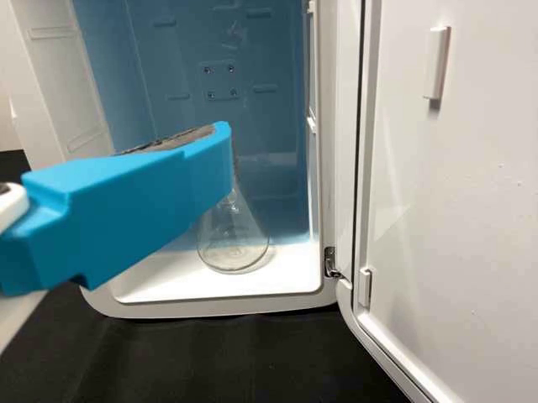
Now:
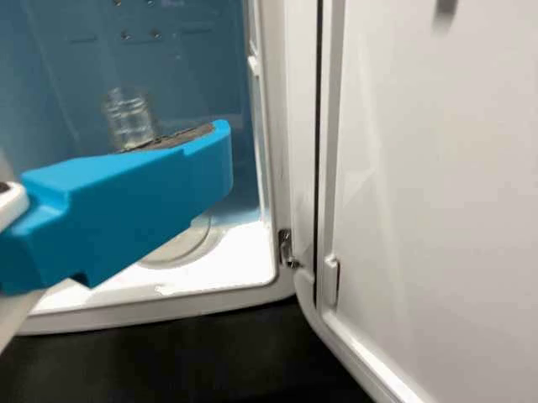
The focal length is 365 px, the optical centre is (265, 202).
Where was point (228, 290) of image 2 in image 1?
[282, 295]
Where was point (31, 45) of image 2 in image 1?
[143, 101]
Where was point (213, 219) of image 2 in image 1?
[271, 239]
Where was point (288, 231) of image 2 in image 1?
[333, 248]
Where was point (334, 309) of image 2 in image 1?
[367, 311]
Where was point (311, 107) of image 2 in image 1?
[352, 155]
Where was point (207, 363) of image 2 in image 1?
[263, 351]
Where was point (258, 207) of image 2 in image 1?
[307, 232]
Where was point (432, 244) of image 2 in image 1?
[435, 254]
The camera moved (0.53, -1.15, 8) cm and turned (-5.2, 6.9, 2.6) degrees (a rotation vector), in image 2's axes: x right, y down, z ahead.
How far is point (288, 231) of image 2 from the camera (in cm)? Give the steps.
Same point in image 1: (333, 248)
Lens distortion: small
Without the rotation = (333, 248) rotated by (5.2, -6.9, -2.6) degrees = (289, 212)
Disparity in y = 212 - 231 = -19 px
Pixels from centre = 212 - 202 = 10 px
Depth = (focal length × move down - pixels from centre × move ahead) / disparity = (365 × (-1.15) - 10 × 8) / (-19) = (-419.75 - 80) / (-19) = -499.75 / (-19) = 26.3 cm
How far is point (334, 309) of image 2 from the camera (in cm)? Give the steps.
Same point in image 1: (367, 311)
Lens distortion: small
Without the rotation = (367, 311) rotated by (5.2, -6.9, -2.6) degrees = (323, 270)
Disparity in y = 270 - 309 = -39 px
Pixels from centre = 270 - 202 = 68 px
Depth = (focal length × move down - pixels from centre × move ahead) / disparity = (365 × (-1.15) - 68 × 8) / (-39) = (-419.75 - 544) / (-39) = -963.75 / (-39) = 24.7 cm
